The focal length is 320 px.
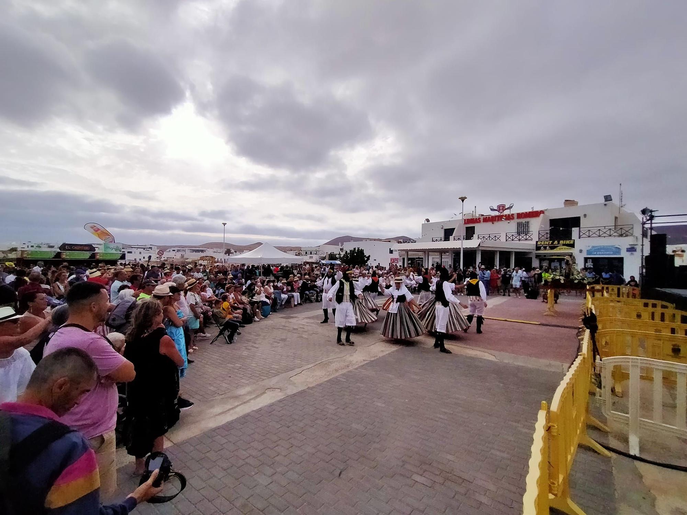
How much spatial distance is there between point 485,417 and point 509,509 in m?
1.63

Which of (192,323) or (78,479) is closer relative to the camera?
(78,479)

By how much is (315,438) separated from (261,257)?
14537 mm

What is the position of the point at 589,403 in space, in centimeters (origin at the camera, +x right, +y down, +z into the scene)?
(362, 215, 471)

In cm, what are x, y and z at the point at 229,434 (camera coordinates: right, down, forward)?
(-139, 215, 389)

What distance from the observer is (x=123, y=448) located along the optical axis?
364 centimetres

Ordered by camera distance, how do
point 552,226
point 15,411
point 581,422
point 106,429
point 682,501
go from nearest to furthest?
1. point 15,411
2. point 106,429
3. point 682,501
4. point 581,422
5. point 552,226

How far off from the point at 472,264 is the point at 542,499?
30551 mm

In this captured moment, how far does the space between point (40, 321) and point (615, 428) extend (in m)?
6.83

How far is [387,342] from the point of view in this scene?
8.21 m

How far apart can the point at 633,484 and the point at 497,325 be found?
7842mm

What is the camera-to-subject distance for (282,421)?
4.20 metres

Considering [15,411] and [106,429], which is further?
[106,429]

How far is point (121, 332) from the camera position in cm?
469

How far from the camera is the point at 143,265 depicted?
17.5m

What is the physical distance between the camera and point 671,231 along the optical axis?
15.1m

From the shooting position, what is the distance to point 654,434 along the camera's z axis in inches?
153

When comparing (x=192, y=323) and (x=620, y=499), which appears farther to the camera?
(x=192, y=323)

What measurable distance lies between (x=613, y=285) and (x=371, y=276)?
37.2 feet

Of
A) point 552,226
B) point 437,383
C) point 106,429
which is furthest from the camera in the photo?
point 552,226

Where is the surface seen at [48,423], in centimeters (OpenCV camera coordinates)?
(-107, 60, 116)

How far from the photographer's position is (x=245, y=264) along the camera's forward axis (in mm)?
27156

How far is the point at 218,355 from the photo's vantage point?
7000 millimetres
